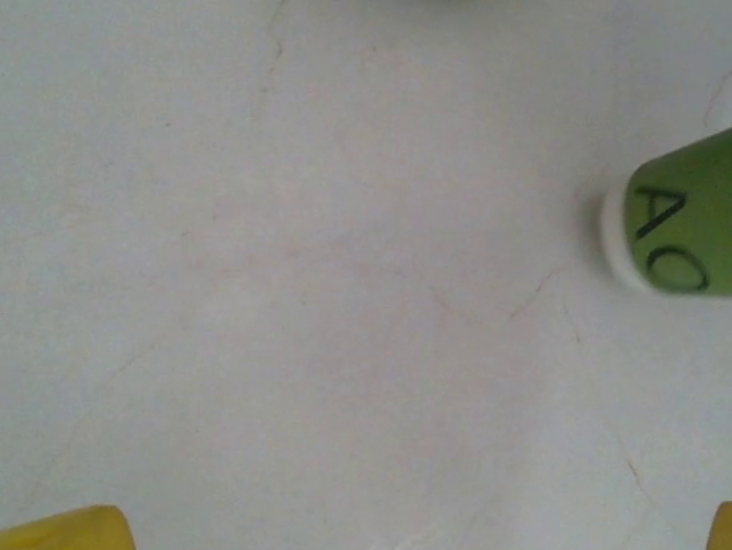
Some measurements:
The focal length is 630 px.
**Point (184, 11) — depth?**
Looks like 230 mm.

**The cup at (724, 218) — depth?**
Looks like 232 mm.

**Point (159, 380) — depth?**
Looks like 205 mm.

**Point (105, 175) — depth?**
Looks like 208 mm.

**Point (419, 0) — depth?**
Looks like 285 mm.

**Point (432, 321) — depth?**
Looks like 260 mm.

